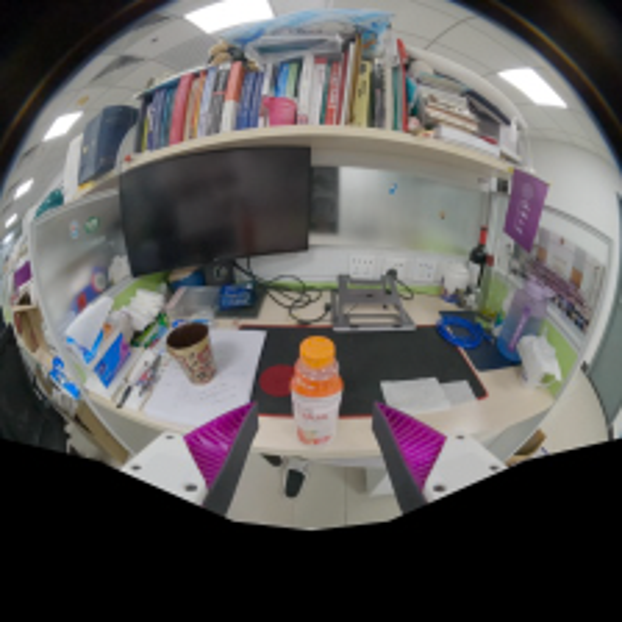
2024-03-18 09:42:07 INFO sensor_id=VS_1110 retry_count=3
Which is further off, the cup at (192, 351) or the small bottle at (317, 392)?
I'd go with the cup.
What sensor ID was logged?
The logged sensor ID is VS_1110.
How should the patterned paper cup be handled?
Grip it gently around the sides and keep it upright, so it isn't crushed and nothing inside spills.
closer to camera: the desk at (417, 370) or the dark screen at (217, 204)?
Pretty sure it's the desk.
From the spot at (131, 165), how far is the desk at (417, 370) in cm? A rough figure will do.
The distance is about 89cm.
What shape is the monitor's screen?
A wide rectangle
What's the depth to the shelf at (279, 140) in cm? A rough figure will do.
Around 47cm.
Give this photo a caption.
A gripper reaches towards a cluttered office desk beneath a shelf full of books.
